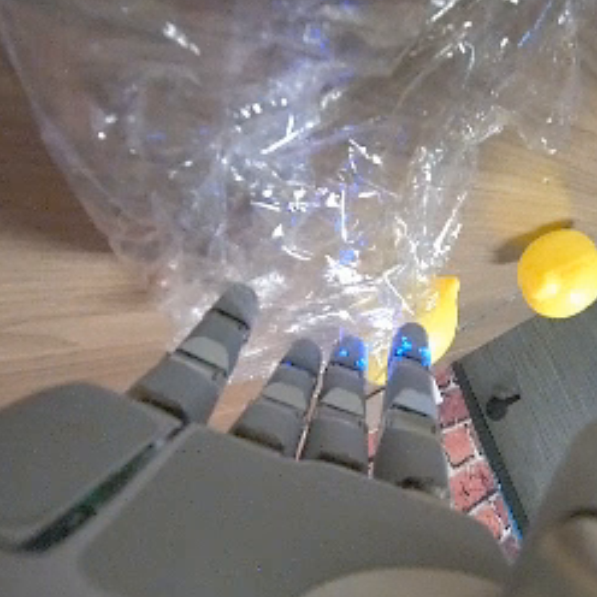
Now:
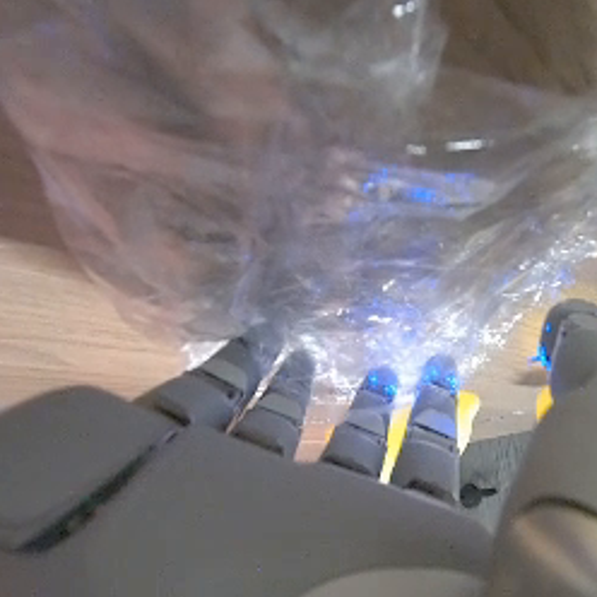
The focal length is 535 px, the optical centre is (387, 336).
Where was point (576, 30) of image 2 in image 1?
out of view
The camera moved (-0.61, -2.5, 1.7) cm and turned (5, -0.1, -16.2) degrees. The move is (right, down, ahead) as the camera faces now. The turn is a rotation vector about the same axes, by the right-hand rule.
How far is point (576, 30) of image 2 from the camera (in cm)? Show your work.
Match in image 1: out of view, so can't triangulate
Depth by eye ≈ 8.7 cm
